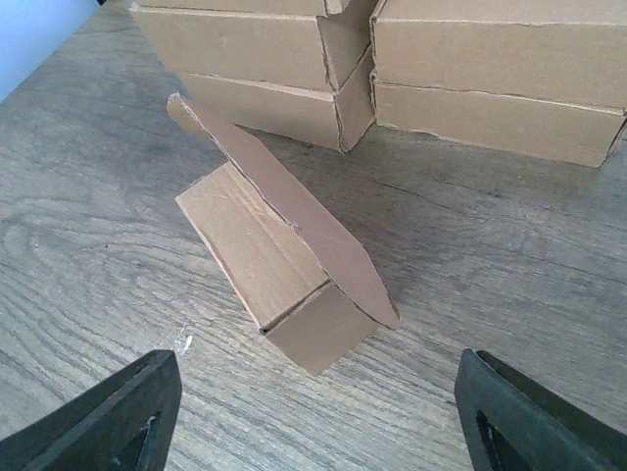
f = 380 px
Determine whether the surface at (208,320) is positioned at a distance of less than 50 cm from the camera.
Yes.
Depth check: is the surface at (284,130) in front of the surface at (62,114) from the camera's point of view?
Yes.
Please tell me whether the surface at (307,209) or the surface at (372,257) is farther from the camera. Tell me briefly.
That's the surface at (372,257).
